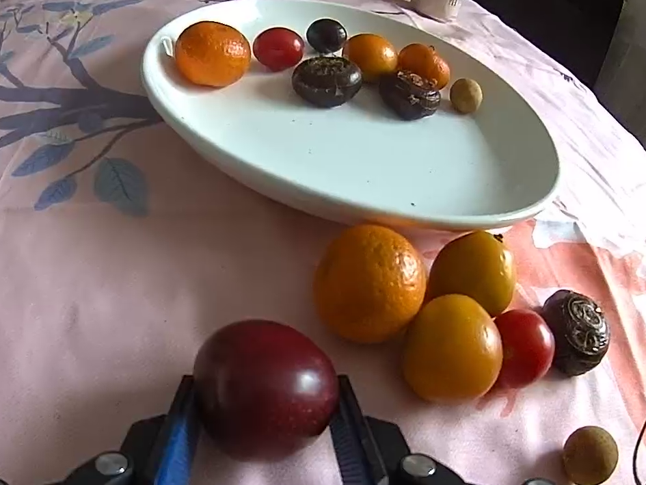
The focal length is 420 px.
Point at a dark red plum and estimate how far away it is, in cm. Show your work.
Position in the image: (256, 363)
Endpoints: (196, 395), (337, 379)
Span in pixels = sqrt((337 - 196)^2 + (395 - 379)^2) = 142 px
True span: about 3.7 cm
Depth = focal length * true span / span in pixels = 420 * 3.7 / 142 = 10.9 cm
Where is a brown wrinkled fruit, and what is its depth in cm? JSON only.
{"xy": [577, 334], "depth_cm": 14.3}
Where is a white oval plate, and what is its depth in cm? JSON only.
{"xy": [331, 200], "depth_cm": 14.6}
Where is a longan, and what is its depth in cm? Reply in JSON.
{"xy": [590, 454], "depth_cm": 11.2}
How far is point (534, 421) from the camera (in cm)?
13.8
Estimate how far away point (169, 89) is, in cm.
20.2
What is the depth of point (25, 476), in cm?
10.8
